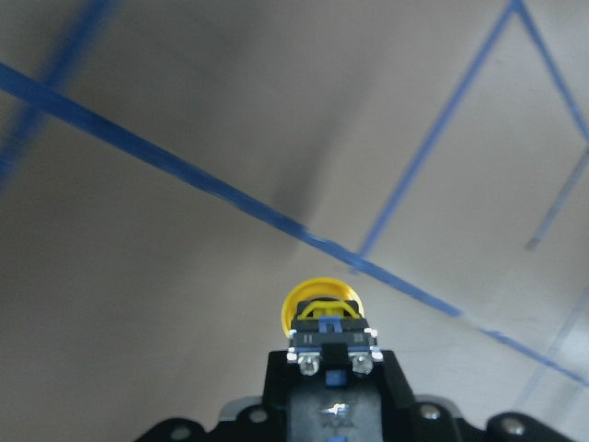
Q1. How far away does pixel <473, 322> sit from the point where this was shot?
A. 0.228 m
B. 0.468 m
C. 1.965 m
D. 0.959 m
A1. B

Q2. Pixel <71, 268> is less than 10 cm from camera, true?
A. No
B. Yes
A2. A

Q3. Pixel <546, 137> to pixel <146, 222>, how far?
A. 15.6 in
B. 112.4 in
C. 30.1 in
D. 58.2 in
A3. A

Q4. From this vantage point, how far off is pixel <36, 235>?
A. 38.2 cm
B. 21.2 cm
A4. B

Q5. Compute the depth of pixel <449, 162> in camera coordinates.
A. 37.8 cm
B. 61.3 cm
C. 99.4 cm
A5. A

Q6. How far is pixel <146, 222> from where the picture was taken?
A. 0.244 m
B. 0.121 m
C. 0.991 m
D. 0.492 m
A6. A

